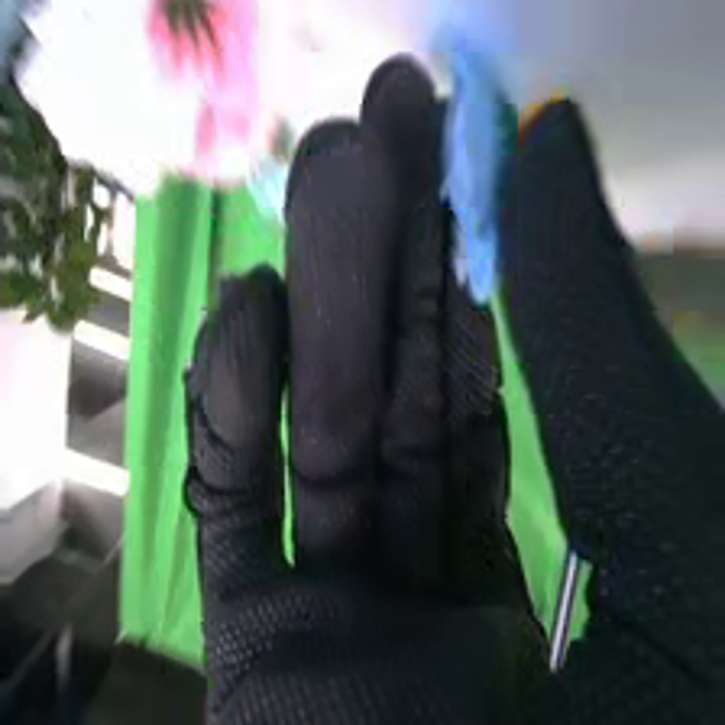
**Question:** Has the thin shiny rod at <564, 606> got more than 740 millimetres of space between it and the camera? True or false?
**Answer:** False.

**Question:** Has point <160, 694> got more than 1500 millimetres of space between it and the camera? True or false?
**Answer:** True.

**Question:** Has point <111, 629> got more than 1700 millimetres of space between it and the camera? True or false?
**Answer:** True.

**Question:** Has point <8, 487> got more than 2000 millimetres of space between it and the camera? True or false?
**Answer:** True.

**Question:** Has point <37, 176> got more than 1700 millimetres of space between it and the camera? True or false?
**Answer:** True.

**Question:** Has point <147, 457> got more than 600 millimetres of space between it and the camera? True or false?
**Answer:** True.

